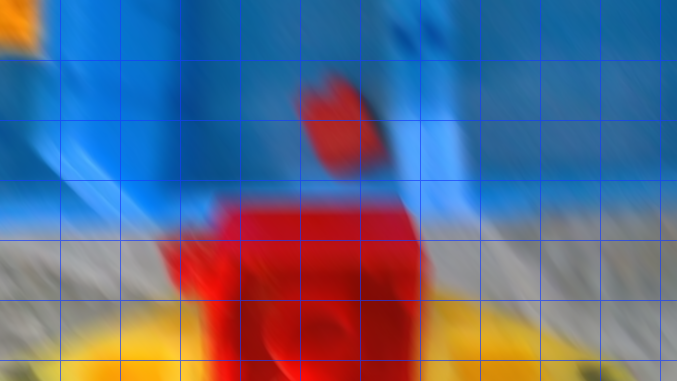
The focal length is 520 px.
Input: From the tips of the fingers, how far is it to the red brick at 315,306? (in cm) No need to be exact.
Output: 3 centimeters
